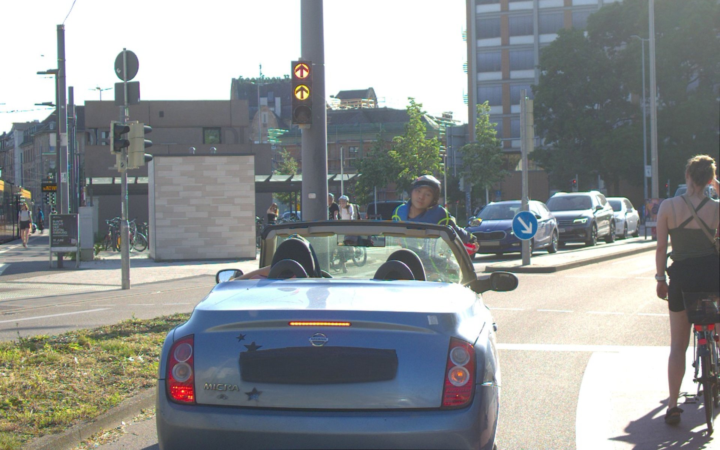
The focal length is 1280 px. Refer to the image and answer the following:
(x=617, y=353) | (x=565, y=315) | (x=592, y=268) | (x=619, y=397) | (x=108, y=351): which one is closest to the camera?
(x=619, y=397)

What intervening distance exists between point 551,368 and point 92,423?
16.4 ft

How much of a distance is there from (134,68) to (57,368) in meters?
14.7

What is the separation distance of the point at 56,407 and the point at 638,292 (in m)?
13.9

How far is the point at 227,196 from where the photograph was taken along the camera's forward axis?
34.7 meters

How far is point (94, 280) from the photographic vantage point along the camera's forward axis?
26.6 m

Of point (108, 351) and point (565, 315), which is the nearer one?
point (108, 351)

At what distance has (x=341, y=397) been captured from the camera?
231 inches

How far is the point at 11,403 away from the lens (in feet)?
28.7

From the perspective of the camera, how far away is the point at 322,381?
228 inches

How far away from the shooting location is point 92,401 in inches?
355

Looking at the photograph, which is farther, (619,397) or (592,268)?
(592,268)

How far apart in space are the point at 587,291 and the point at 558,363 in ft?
31.1

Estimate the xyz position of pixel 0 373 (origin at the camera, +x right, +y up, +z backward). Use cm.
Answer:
(-284, -121, -1021)

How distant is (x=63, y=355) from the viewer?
11.3 meters

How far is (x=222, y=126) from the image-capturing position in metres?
72.7

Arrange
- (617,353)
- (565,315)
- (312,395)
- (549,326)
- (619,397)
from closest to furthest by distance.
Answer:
1. (312,395)
2. (619,397)
3. (617,353)
4. (549,326)
5. (565,315)

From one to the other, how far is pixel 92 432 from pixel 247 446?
256 centimetres

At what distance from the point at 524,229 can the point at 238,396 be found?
21061mm

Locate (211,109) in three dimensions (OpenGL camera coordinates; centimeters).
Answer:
(-821, 621, -7234)

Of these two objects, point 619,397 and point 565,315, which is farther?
point 565,315

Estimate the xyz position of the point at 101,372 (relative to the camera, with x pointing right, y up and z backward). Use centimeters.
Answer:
(-210, -124, -1051)

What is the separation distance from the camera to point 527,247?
105 ft
